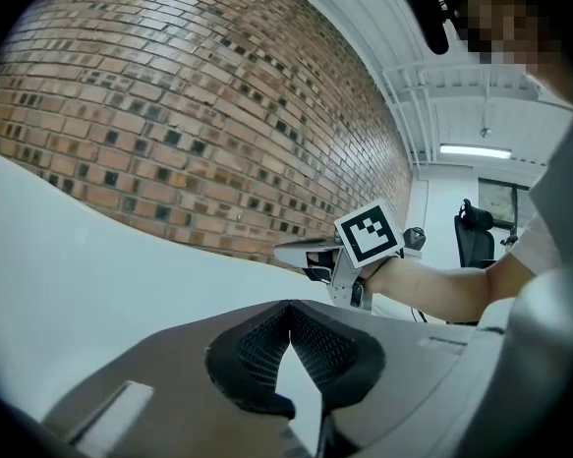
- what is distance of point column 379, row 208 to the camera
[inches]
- 5.9 inches
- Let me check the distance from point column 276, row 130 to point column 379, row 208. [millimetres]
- 578 millimetres
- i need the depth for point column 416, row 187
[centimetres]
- 272.4 centimetres
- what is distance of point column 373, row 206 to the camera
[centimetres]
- 15.2 centimetres
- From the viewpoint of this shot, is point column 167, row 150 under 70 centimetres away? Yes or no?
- Yes
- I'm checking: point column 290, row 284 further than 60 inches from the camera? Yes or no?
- No
